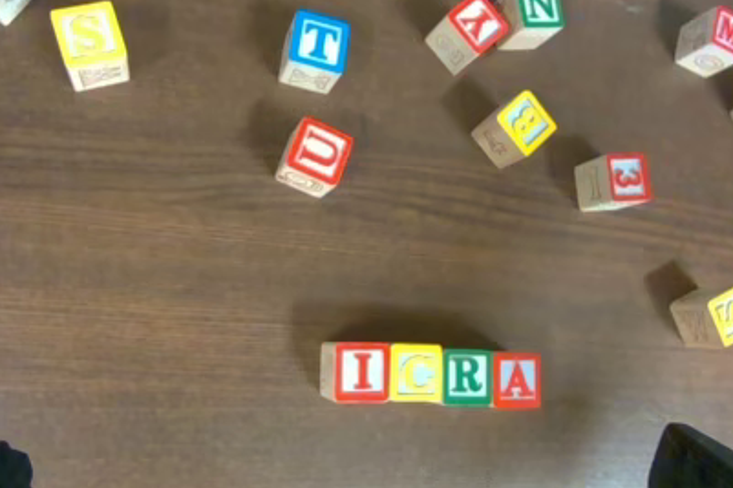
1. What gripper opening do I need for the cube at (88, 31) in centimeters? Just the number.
3.0
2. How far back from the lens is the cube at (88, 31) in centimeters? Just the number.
29.3
